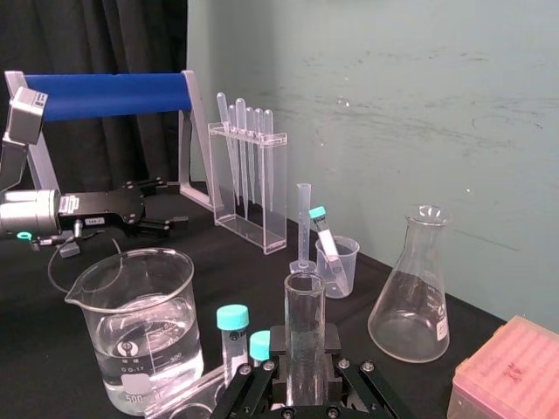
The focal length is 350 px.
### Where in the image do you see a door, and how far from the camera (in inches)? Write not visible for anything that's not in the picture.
not visible

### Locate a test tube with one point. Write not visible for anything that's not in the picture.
(304,305)

